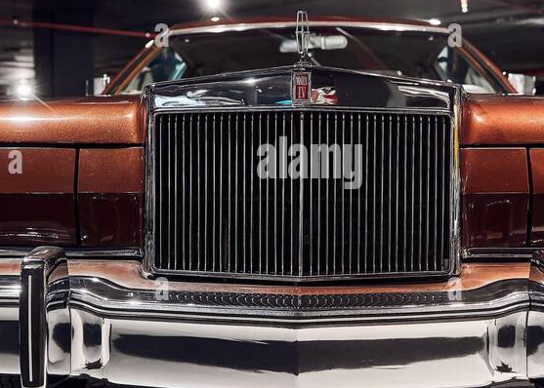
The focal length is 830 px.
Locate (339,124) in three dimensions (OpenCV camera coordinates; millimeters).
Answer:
(183, -188, 2236)

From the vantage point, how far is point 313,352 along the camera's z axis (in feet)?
6.51

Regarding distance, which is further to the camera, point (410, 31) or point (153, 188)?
point (410, 31)

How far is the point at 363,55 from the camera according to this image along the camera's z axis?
141 inches

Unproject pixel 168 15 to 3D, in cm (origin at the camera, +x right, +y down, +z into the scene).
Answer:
(-186, -324, 1517)

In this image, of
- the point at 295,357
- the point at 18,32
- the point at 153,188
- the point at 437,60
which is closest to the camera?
the point at 295,357

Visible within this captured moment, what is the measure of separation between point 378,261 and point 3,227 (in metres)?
1.08

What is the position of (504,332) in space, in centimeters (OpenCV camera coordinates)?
(57, 34, 201)

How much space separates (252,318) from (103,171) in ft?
2.21

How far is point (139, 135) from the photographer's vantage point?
2.38 m

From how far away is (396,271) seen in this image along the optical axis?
2.27m

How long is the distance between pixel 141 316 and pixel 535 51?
2022cm

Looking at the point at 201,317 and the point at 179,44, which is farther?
the point at 179,44

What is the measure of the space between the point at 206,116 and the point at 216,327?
602mm

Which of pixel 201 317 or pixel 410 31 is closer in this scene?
pixel 201 317

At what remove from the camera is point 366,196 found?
2.26 meters

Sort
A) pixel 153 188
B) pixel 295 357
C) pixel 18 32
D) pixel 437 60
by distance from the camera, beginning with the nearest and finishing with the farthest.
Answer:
pixel 295 357 < pixel 153 188 < pixel 437 60 < pixel 18 32

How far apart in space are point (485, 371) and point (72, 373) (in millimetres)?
1030

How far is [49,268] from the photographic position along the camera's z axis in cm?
209

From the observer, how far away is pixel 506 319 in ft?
6.59

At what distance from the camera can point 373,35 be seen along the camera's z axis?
367 centimetres

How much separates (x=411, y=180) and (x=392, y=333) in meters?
0.47

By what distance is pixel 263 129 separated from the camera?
226 cm
